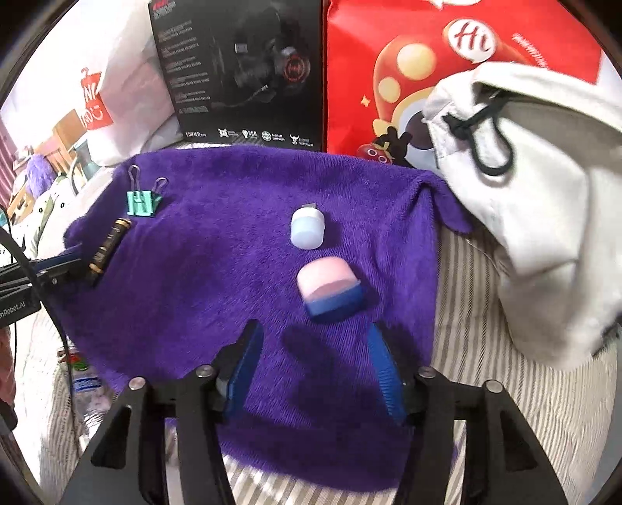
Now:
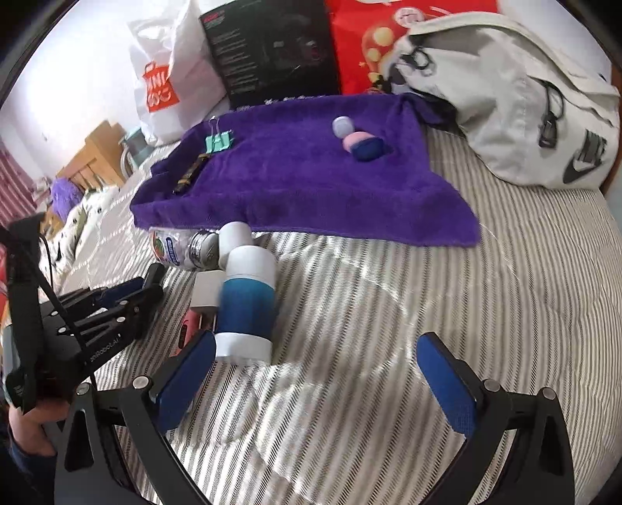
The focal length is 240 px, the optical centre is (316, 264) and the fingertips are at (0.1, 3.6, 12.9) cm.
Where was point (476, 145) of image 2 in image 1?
[510, 306]
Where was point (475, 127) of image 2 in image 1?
[522, 285]
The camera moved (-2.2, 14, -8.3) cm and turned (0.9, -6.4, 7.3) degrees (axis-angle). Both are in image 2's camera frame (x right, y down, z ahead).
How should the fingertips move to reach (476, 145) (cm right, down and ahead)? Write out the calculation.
Match in image 1: (510, 306)
Lens distortion: too large to triangulate
Depth by eye ~ 19.2 cm
Right of the camera ~ 17.3 cm
Down from the camera ~ -12.9 cm
Offset = (right, down, depth) - fingertips = (17.3, -12.9, 19.2) - (0.1, 3.6, 12.9) = (17.2, -16.5, 6.3) cm
Would the fingertips close on that exact spot? no
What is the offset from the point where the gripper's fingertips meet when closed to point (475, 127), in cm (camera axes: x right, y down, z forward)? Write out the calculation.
Match in image 1: (522, 285)
Lens distortion: too large to triangulate
Depth by eye ~ 18.2 cm
Right of the camera ~ 17.0 cm
Down from the camera ~ -14.6 cm
Offset = (right, down, depth) - fingertips = (17.0, -14.6, 18.2) - (0.1, 3.6, 12.9) = (16.9, -18.2, 5.3) cm
Would the fingertips close on that exact spot? no
